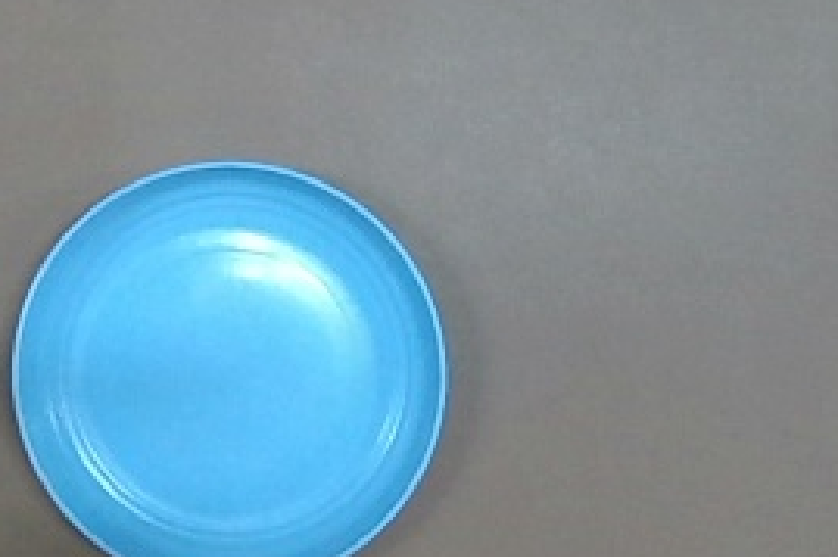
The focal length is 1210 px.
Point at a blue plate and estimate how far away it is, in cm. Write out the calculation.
Pixel: (228, 374)
Opposite edges: (10, 376), (447, 376)
Apparent size = 447 − 10 = 437 px
Real size ≈ 19.9 cm
Depth = focal length × real size ÷ apparent size = 1210 × 19.9 ÷ 437 = 55.1 cm
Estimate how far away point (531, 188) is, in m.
0.56
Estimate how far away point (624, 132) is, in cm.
56.2
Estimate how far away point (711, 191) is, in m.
0.56
